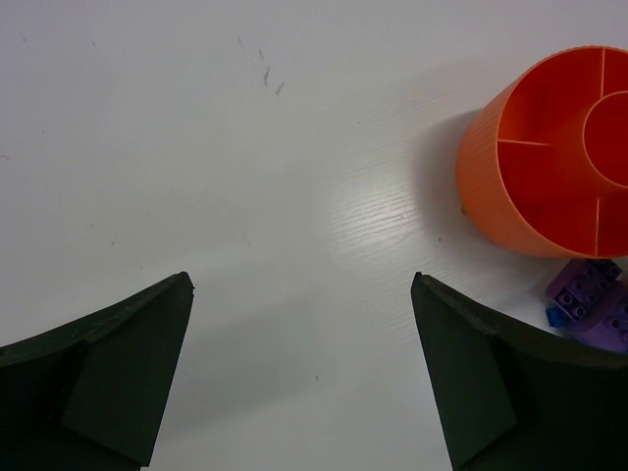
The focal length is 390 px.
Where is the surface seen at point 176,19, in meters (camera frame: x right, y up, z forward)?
(-0.129, 0.198, 0.347)

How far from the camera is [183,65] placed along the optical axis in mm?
345

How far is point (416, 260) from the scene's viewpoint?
1.131 feet

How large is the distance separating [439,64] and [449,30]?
3.5cm

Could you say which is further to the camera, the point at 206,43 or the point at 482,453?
the point at 206,43

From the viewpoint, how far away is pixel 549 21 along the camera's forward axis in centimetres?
36.4

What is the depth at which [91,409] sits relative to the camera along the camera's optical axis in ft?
0.278

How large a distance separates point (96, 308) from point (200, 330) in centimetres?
9.2

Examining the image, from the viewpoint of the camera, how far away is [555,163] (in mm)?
270

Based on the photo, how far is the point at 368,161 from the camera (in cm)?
34.8

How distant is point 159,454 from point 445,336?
1.033 ft

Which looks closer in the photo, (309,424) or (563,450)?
(563,450)

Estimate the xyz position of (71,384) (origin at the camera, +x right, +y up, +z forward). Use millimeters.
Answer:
(-50, -30, 78)

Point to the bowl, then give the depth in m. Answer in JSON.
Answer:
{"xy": [549, 167], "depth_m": 0.276}

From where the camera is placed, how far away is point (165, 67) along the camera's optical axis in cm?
34.4

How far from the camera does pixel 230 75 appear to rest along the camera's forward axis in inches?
13.65

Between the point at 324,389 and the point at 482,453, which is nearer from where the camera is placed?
the point at 482,453

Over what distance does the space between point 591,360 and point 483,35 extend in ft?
1.248
